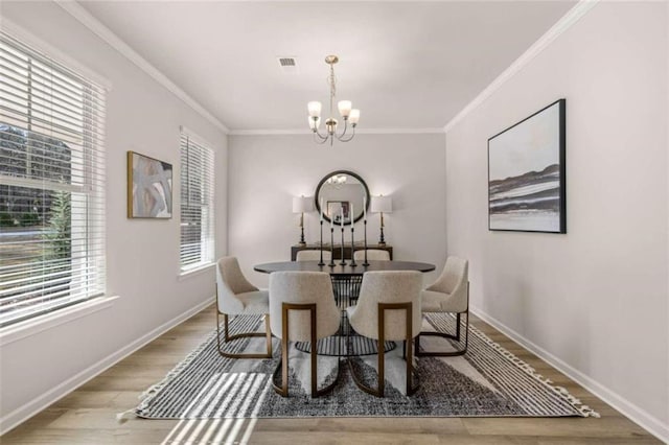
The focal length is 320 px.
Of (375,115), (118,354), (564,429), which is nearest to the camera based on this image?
(564,429)

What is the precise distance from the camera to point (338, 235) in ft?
16.9

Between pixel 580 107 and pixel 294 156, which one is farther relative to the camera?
pixel 294 156

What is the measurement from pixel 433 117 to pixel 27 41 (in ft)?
13.8

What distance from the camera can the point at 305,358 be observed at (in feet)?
8.91

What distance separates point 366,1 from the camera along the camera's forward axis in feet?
7.14

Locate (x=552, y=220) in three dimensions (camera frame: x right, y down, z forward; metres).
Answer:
(1.70, -0.01, 2.54)

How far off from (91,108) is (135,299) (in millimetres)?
1611

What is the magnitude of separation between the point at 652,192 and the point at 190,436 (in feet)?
9.33

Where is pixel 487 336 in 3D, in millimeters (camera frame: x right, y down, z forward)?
(1533, 1146, 3254)

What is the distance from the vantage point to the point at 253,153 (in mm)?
5215

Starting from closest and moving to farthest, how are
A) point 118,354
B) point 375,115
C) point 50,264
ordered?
point 50,264 → point 118,354 → point 375,115

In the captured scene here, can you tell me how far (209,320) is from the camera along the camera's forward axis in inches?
150

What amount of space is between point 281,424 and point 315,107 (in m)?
2.33

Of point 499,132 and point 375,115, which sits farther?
point 375,115

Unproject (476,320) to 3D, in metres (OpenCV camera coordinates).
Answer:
(1.67, 1.15, 3.84)

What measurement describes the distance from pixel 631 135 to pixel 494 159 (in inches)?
62.4

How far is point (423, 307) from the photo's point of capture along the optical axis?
266 cm

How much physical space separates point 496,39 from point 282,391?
310cm

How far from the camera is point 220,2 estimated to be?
2.18 metres

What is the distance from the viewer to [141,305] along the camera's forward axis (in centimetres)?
299

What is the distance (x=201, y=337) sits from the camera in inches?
127

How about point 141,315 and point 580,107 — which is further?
point 141,315
